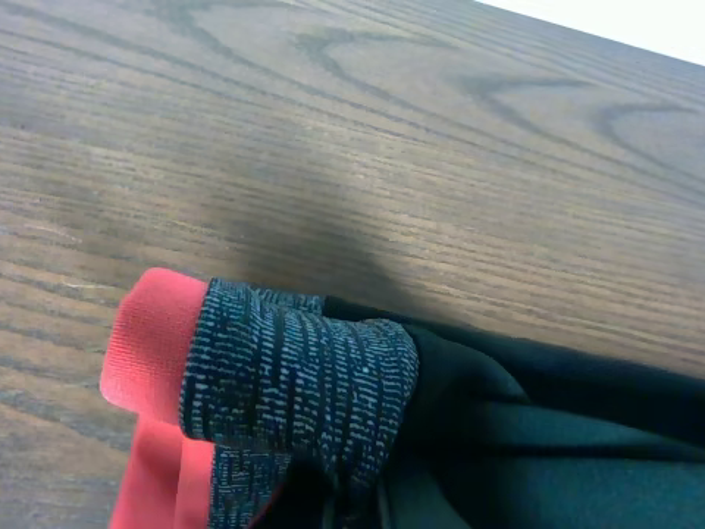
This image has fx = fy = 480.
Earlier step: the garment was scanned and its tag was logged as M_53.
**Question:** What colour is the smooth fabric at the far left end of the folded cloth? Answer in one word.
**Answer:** Red

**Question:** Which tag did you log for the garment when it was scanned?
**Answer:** The garment's tag was logged as M_53.

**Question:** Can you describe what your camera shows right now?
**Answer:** A folded piece of fabric lies on a brown surface with a visible wood grain. The fabric has a plain end, a textured band with pale flecks, and a larger dark section running off to the right. A bright white area shows in the top right corner.

**Question:** Give me the range from the camera to the point at (356,216). A rough figure will do.
**Answer:** Approximately 241mm

**Question:** What's the distance from my viewpoint to the spot at (298,397)? A rough figure will do.
**Answer:** Approximately 82mm

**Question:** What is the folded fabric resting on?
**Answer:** A wood-grain surface

